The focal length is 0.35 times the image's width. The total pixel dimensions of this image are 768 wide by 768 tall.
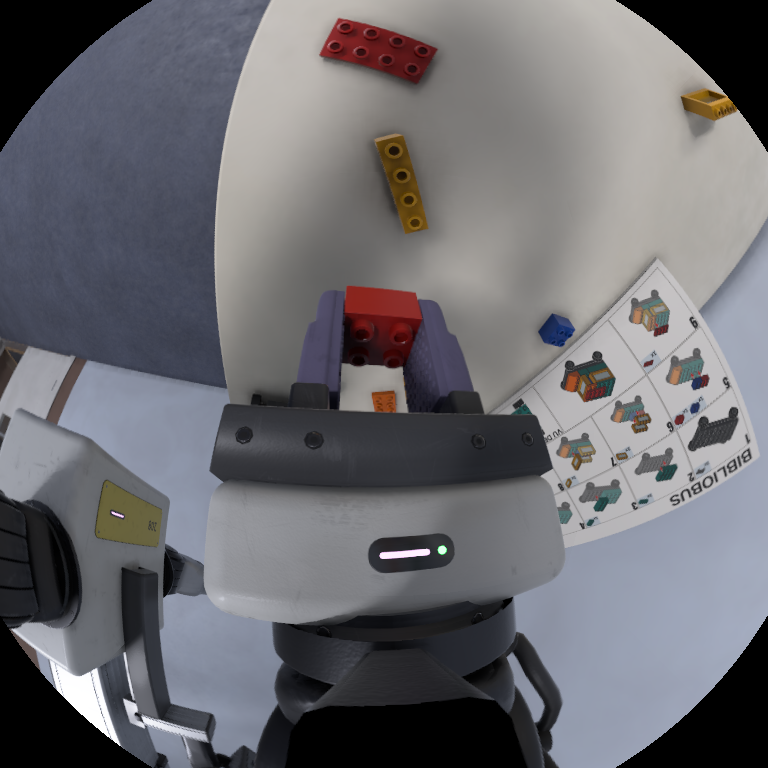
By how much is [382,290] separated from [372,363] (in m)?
0.04

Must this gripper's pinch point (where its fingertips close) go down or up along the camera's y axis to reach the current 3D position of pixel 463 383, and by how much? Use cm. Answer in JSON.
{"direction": "down", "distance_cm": 2.8}

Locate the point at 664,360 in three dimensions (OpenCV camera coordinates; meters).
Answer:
(0.338, -0.028, 0.199)

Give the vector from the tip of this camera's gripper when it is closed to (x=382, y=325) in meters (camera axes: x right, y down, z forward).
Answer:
(0.003, 0.004, -0.019)

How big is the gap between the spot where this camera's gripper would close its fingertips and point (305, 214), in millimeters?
120

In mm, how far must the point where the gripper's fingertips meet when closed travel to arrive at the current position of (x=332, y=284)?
121

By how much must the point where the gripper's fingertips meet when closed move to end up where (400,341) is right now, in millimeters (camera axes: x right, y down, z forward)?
(11, 10, -16)

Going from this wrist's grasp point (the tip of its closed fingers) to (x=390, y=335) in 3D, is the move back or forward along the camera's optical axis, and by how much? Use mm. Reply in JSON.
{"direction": "back", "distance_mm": 20}

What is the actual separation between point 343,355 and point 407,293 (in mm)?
41

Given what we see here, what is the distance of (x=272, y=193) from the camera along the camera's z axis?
150 millimetres

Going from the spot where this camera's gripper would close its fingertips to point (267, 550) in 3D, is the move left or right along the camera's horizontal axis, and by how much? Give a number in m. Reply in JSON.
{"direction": "left", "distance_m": 0.020}

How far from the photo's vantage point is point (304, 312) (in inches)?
9.76

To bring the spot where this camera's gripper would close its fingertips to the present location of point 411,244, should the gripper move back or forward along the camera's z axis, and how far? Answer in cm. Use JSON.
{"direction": "forward", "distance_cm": 6.9}

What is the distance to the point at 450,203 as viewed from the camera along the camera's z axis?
168 mm

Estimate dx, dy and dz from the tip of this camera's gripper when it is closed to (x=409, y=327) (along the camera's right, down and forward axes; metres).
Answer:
(0.014, 0.005, -0.019)

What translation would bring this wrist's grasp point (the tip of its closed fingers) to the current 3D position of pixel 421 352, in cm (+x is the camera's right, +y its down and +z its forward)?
(1.9, 1.6, -2.0)

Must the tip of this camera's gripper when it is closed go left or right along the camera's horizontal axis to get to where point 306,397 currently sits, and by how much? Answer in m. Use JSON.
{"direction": "left", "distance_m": 0.018}

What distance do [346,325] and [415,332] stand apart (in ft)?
0.10

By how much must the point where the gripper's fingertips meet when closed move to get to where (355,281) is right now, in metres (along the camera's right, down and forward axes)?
(-0.021, -0.062, 0.096)

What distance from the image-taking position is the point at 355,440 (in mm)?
64
